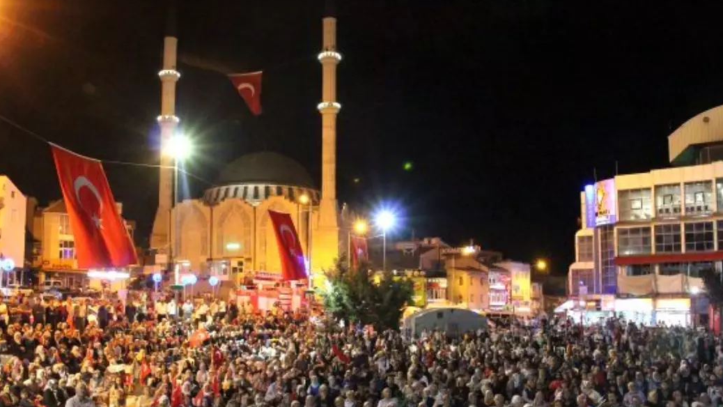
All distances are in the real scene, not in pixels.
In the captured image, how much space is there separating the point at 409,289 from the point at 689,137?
2665 centimetres

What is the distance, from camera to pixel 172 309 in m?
33.1

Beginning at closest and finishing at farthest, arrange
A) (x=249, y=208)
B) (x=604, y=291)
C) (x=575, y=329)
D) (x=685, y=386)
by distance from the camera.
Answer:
(x=685, y=386), (x=575, y=329), (x=604, y=291), (x=249, y=208)

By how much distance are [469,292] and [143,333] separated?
56.5 m

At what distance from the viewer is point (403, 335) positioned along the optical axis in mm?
33785

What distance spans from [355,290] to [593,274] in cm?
3280

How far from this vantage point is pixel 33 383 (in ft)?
55.8

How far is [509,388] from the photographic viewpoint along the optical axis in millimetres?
14271

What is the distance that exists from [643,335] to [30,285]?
3982 cm

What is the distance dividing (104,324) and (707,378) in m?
17.8

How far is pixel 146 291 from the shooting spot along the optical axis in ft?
139

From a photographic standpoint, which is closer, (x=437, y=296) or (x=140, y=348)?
(x=140, y=348)

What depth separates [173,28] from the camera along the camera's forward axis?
7343 cm

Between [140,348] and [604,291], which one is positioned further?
[604,291]

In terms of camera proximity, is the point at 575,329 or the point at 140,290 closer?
the point at 575,329

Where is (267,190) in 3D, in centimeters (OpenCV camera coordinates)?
(-848, -116, 7549)

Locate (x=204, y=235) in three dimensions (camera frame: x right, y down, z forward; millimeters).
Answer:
(-13788, 2782, 73682)

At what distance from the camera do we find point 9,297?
101ft

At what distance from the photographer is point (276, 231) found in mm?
37368

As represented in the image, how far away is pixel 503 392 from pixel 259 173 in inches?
2534

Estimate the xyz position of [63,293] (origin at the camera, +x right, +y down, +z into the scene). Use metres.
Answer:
(-14.01, 4.23, 39.26)

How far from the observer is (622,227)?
5459 centimetres

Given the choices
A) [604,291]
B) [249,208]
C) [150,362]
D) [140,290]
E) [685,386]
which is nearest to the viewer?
[685,386]
